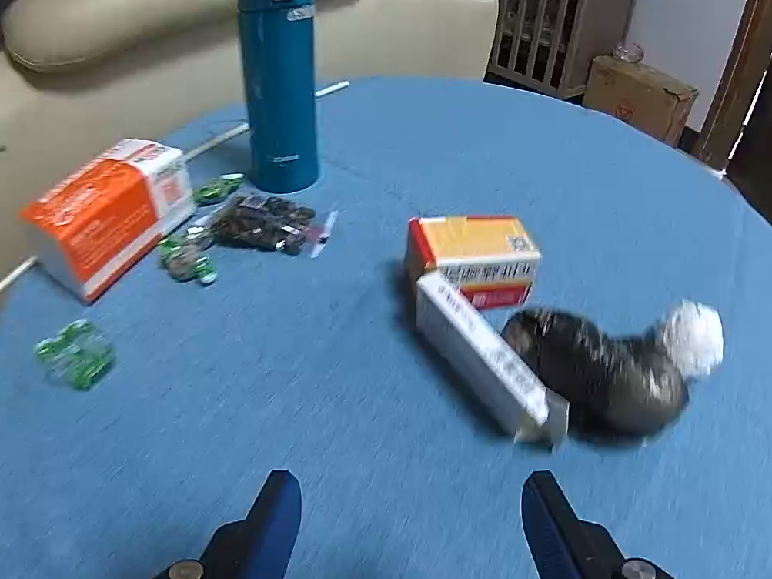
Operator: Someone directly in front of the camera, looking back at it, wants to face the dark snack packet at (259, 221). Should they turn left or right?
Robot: right
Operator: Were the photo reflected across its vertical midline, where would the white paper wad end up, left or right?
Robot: left
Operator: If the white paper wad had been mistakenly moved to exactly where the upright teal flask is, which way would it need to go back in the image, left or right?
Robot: right
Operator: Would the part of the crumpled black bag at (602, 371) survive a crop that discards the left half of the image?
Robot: yes
